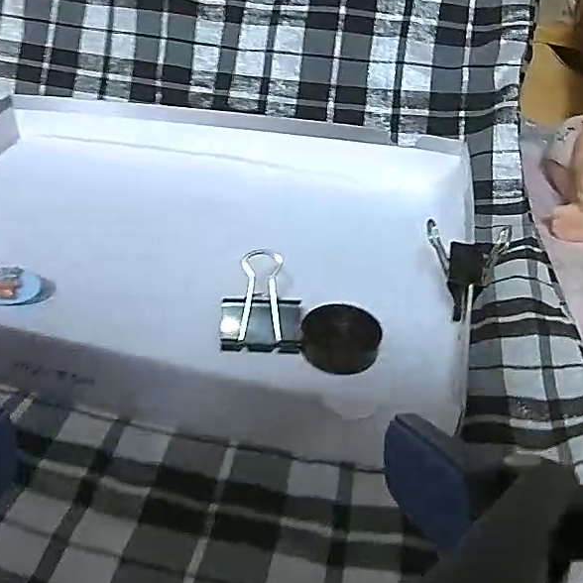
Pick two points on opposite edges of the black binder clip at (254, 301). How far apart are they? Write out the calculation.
Real size ~ 3.4 cm
Edge pixels: (222, 300), (300, 303)
Size in pixels = sqrt((300 - 222)**2 + (303 - 300)**2) = 78 px
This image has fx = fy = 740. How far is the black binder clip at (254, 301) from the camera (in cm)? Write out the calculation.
Depth = focal length * real size / size in pixels = 740 * 3.4 / 78 = 32.3 cm
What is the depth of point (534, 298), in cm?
32.1
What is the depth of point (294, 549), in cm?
22.4
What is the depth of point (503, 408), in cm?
27.3
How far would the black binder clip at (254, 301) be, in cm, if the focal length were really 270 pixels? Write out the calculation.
Depth = focal length * real size / size in pixels = 270 * 3.4 / 78 = 11.8 cm
